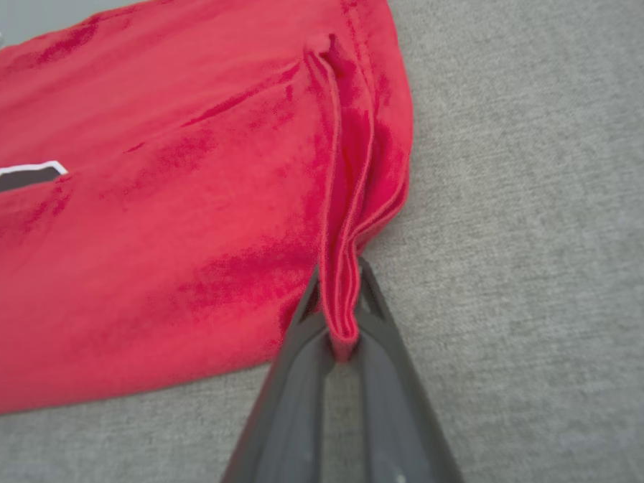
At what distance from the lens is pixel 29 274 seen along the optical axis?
0.425 ft

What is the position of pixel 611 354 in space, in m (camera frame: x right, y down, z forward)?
(0.067, 0.026, 0.080)

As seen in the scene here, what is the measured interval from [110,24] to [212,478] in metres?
0.245

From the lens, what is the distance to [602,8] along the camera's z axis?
127 millimetres

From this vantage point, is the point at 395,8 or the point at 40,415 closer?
the point at 40,415

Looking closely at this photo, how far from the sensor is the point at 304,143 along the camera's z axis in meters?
0.123

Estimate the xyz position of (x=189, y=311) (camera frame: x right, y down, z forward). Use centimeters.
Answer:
(-4.0, 2.1, 10.9)

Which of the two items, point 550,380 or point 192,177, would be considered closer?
point 550,380

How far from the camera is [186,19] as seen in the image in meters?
0.191

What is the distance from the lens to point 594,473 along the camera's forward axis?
2.86 inches

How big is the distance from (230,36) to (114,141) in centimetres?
7.4

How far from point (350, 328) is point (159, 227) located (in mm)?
81

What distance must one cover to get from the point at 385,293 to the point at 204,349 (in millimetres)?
54

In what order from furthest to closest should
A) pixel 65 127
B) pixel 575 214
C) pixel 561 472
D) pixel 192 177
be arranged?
pixel 65 127 > pixel 192 177 > pixel 575 214 > pixel 561 472

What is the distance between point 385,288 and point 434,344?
0.77 inches

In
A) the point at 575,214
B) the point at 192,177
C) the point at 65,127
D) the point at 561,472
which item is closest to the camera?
the point at 561,472

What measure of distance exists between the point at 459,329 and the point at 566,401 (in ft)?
0.090

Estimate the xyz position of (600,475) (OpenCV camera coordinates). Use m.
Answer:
(0.059, 0.050, 0.072)

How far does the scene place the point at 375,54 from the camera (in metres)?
0.135

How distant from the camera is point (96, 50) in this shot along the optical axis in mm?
200

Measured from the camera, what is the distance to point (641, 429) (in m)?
0.073

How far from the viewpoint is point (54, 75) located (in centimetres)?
19.7

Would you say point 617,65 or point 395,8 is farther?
point 395,8
